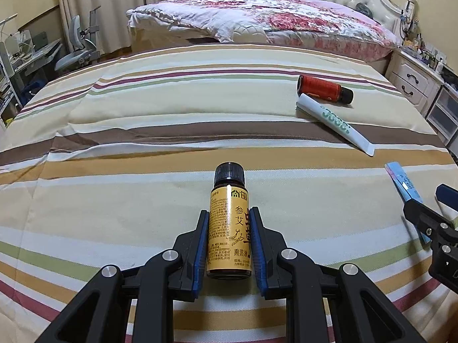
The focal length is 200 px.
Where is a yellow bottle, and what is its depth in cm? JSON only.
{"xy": [229, 232], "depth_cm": 10.0}
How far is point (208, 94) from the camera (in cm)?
22.1
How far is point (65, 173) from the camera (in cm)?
14.7
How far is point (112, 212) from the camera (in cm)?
12.7
